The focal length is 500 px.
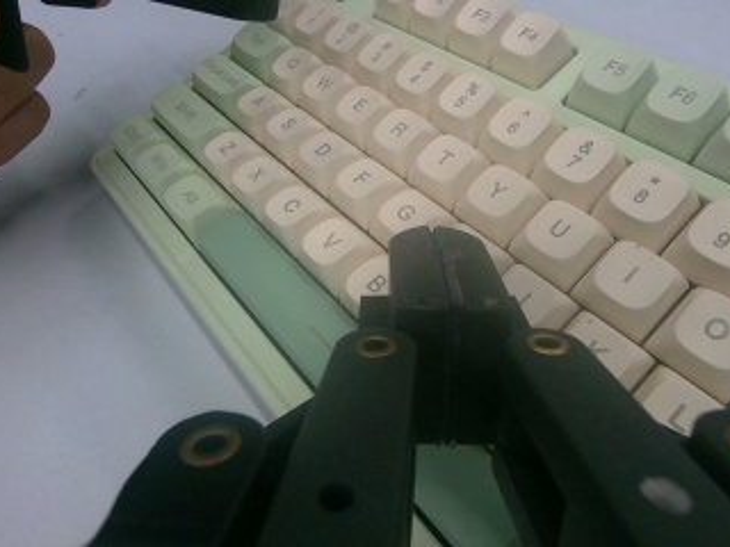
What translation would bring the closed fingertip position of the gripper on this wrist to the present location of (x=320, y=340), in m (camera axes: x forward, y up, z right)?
(0.005, -0.007, -0.026)

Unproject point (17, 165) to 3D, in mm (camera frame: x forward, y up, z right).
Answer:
(233, 49, -157)

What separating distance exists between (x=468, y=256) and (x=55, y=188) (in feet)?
0.65

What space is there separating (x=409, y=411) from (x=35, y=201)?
21.6cm

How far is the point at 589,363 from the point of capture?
0.07 metres

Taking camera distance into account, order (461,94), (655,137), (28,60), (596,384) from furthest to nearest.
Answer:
(28,60), (461,94), (655,137), (596,384)

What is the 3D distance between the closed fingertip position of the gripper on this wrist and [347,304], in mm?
22

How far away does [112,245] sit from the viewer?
19.0 centimetres

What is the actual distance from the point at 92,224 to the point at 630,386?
0.19 meters

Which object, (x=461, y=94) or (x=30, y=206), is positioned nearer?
(x=461, y=94)

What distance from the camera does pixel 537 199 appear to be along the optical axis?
0.12 meters

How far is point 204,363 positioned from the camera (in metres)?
0.15

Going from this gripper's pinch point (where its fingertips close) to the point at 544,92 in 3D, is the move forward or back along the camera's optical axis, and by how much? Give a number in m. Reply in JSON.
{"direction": "forward", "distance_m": 0.026}

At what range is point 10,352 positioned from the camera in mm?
176

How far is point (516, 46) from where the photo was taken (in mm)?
138

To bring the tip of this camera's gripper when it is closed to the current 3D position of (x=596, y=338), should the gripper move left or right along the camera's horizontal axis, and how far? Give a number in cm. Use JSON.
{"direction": "right", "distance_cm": 3.1}

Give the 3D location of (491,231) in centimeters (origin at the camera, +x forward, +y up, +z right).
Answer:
(11.9, 1.0, 3.1)

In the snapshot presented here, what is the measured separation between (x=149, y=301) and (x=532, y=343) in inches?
5.44

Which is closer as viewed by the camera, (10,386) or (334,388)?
(334,388)

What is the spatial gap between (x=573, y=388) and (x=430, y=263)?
0.04 m

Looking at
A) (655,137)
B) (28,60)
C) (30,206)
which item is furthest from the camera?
(30,206)

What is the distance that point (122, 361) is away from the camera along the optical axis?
16.1cm

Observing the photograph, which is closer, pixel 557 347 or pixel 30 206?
pixel 557 347

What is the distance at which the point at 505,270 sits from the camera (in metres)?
0.11

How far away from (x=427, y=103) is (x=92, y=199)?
144 mm

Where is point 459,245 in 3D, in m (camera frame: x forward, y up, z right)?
(0.099, 0.006, 0.019)

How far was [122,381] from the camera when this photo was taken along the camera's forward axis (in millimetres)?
157
